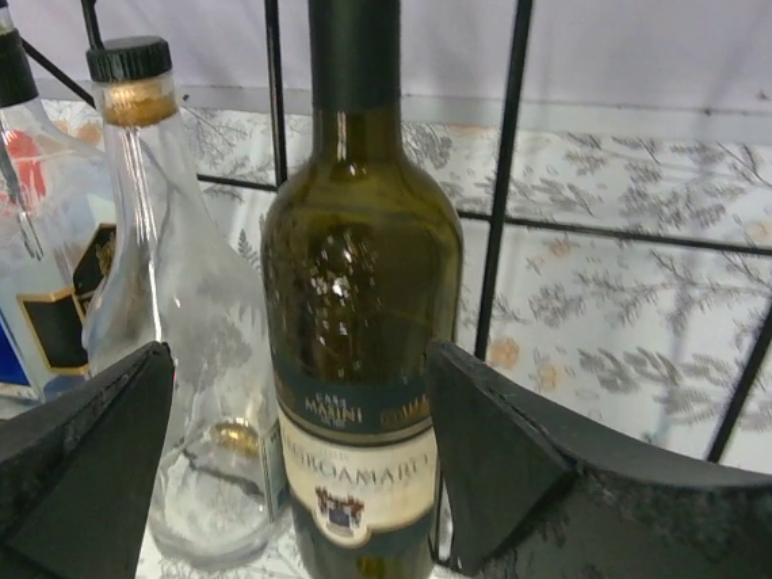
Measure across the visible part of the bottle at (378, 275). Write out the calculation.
Real size: about 7.0 cm
Edges: (264, 275), (461, 275)
Size in pixels = 461 - 264 = 197 px
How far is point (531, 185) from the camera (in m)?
0.355
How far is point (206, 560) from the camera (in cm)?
31.9
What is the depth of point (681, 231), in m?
0.319
